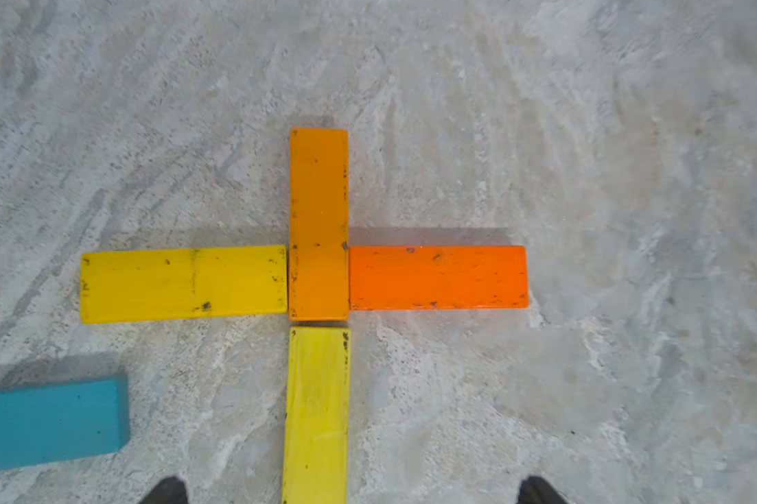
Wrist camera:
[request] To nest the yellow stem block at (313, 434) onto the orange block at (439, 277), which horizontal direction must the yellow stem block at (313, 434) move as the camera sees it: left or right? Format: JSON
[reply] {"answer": "right"}
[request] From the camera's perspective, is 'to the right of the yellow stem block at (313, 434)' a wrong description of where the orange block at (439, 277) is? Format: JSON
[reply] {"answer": "no"}
